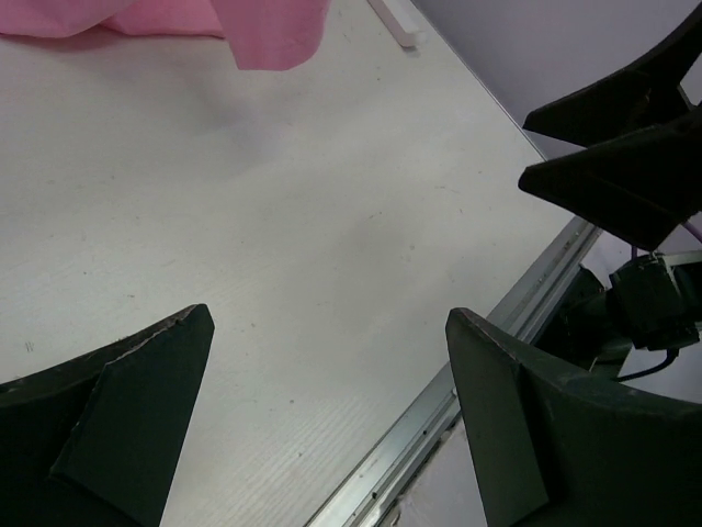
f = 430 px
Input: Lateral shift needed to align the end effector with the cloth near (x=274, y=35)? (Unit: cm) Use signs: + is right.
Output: -4.5
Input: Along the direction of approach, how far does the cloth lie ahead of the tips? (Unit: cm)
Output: 24.2
